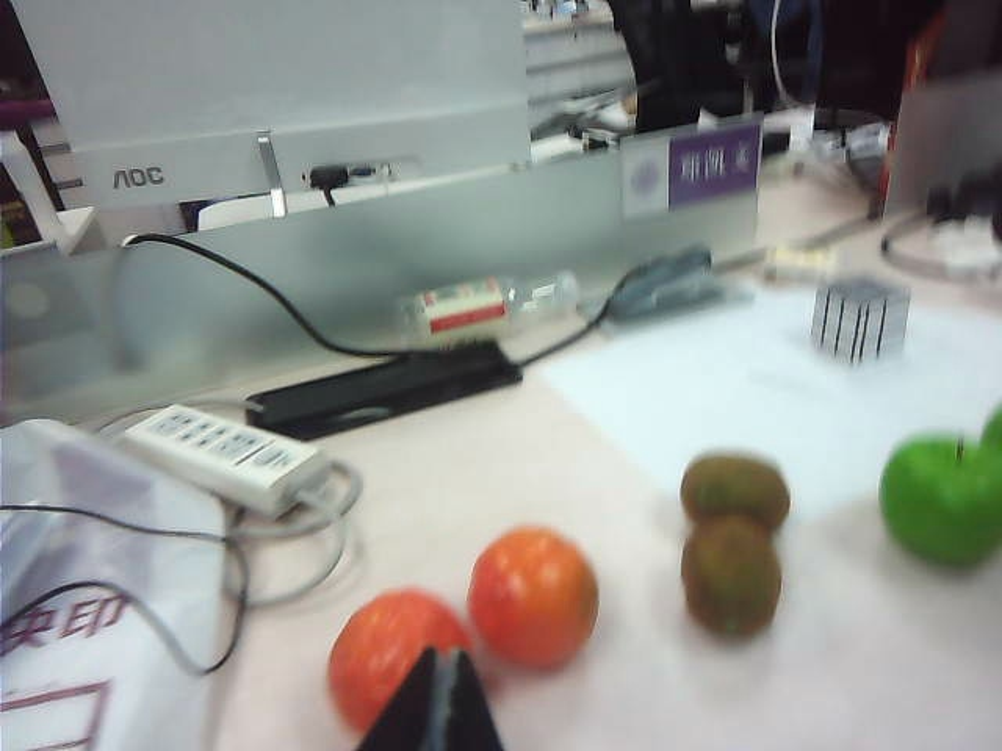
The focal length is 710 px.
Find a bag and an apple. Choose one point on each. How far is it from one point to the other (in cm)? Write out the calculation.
Bag: at (79, 595), depth ≈ 46.0 cm
Apple: at (940, 498), depth ≈ 42.9 cm
Difference across the image ≈ 54.1 cm
Depth difference = 46.0 - 42.9 = 3.1 cm
Distance = sqrt(difference across the image^2 + depth difference^2) = sqrt(54.1^2 + 3.1^2) = 54.2 cm
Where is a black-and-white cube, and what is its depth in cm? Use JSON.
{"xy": [860, 318], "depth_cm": 64.8}
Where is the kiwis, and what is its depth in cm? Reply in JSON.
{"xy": [731, 574], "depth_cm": 41.1}
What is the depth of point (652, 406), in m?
0.647
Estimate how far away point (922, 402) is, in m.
0.610
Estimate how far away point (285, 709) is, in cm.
41.2
